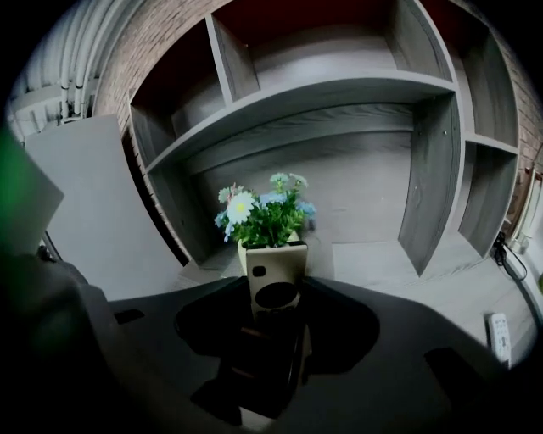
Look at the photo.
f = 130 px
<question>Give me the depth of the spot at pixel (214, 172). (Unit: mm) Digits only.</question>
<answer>345</answer>
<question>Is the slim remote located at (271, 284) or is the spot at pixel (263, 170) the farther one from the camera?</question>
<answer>spot at pixel (263, 170)</answer>
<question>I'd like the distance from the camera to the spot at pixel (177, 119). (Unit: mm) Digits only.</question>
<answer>289</answer>
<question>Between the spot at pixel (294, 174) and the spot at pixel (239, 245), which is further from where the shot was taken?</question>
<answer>spot at pixel (294, 174)</answer>
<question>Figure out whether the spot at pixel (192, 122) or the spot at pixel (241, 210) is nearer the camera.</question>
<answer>spot at pixel (241, 210)</answer>
